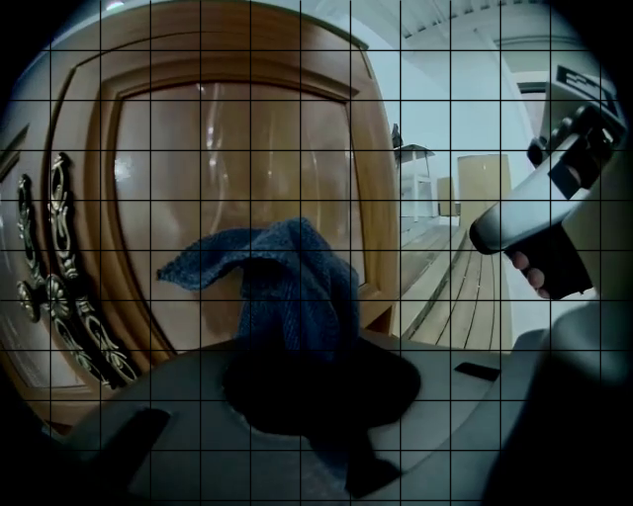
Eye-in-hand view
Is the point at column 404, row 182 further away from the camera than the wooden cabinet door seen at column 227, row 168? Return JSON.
{"value": true}

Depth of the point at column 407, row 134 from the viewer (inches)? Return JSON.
{"value_in": 61.1}

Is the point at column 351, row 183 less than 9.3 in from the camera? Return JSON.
{"value": true}

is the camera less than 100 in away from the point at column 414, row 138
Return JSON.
{"value": true}

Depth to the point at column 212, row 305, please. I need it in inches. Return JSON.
{"value_in": 3.0}

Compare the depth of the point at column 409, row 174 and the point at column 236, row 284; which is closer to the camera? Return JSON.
{"value": "point at column 236, row 284"}

